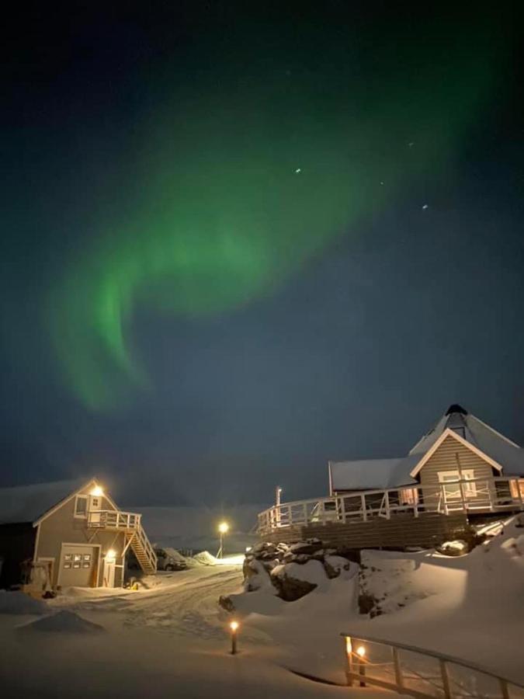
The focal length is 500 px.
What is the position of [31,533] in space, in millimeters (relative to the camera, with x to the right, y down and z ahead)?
(-16101, 12821, 34844)

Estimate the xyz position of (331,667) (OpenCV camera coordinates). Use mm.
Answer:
(1899, 8641, 13562)

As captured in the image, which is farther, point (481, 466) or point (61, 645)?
point (481, 466)

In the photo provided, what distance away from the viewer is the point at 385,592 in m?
18.9

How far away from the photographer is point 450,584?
58.9ft

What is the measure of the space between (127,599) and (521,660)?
21.1 meters

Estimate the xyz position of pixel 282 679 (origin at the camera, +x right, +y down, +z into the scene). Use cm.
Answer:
(49, 771, 1165)

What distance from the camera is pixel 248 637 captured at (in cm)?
1755

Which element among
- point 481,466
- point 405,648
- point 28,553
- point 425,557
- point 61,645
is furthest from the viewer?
point 28,553

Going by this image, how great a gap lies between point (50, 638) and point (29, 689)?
6.06 meters

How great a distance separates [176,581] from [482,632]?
89.5 feet

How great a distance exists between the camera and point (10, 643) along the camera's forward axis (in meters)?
13.8

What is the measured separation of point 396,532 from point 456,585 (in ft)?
16.8

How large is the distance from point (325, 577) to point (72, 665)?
13203 mm

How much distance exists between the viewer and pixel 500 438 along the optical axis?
33.1 metres

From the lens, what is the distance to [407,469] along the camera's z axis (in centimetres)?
3256

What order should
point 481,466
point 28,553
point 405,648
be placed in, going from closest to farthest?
point 405,648 < point 481,466 < point 28,553

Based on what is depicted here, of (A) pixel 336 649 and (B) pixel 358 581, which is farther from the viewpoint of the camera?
(B) pixel 358 581

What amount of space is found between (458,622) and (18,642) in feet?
43.1

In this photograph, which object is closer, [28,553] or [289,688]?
[289,688]

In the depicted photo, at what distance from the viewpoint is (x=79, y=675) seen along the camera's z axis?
10367 millimetres

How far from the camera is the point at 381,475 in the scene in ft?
111

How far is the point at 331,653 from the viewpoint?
15.1 meters
